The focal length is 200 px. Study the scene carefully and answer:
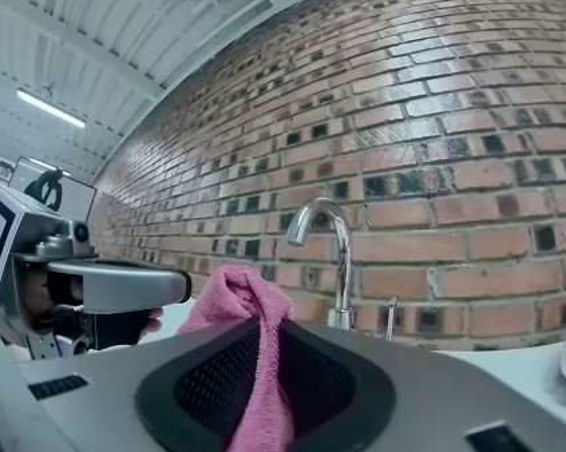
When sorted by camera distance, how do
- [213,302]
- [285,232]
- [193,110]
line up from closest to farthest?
[213,302] → [285,232] → [193,110]

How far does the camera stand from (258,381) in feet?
0.33

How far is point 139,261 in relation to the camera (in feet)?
2.80

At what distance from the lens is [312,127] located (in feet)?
1.67

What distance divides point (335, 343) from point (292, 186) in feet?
1.44

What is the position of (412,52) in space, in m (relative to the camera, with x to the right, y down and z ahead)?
(0.366, -0.469, 0.398)

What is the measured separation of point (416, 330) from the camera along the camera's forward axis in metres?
0.29

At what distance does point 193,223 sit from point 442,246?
2.297ft

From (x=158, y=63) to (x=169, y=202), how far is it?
77.77 inches

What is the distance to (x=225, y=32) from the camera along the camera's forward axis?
3.648 ft

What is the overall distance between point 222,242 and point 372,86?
1.961 ft

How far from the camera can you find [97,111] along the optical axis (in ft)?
6.84

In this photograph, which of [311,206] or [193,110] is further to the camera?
[193,110]

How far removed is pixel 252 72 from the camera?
0.78 meters

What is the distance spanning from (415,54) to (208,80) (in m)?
1.15

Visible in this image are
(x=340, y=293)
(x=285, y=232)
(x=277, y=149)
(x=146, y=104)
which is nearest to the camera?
(x=340, y=293)

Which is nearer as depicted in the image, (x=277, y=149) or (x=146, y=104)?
(x=277, y=149)

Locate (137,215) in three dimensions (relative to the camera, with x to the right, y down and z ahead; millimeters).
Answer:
(-857, -54, 1025)

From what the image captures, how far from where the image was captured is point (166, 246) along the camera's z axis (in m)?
0.74

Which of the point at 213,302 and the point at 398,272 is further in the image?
the point at 398,272

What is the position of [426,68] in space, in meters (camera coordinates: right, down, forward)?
(0.367, -0.389, 0.371)

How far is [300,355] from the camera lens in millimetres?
87

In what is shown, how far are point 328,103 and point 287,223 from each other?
356 mm
